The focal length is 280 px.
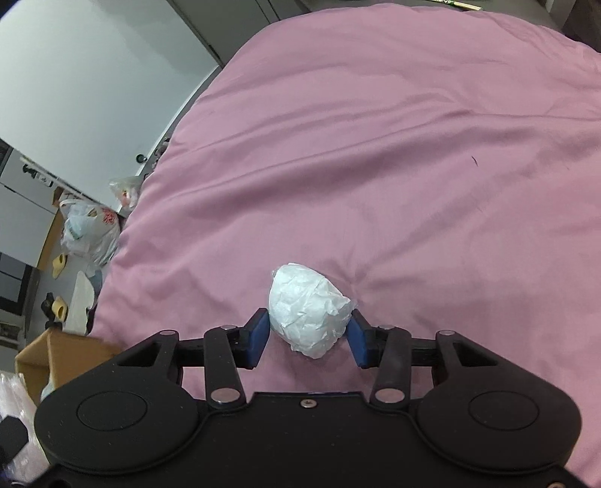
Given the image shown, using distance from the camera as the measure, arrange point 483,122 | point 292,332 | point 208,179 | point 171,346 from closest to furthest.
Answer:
point 171,346 → point 292,332 → point 483,122 → point 208,179

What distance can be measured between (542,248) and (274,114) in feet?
0.773

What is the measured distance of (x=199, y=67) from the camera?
1104 mm

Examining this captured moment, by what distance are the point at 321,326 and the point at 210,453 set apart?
3.31 inches

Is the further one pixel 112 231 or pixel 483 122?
pixel 112 231

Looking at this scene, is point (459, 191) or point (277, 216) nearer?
point (459, 191)

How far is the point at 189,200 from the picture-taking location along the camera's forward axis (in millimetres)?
238

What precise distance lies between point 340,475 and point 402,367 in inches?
1.57

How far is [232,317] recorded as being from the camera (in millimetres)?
189

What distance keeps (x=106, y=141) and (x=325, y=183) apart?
3.813 feet

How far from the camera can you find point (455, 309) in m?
0.136

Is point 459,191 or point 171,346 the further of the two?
point 459,191

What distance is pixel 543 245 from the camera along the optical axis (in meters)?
0.122

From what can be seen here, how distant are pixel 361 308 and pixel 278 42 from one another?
337 millimetres

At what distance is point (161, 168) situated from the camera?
289 millimetres

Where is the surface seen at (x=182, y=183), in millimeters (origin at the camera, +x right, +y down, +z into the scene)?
(-126, -64, 256)

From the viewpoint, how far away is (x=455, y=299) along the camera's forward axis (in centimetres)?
13.8

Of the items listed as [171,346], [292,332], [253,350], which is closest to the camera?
[171,346]

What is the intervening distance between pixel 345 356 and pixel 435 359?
77mm

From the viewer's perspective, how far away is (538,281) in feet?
0.386

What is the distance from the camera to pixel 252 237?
20.3 cm

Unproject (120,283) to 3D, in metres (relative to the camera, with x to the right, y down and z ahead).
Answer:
(-0.205, 0.040, 0.254)

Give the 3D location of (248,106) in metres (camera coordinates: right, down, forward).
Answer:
(-0.062, -0.143, 0.256)
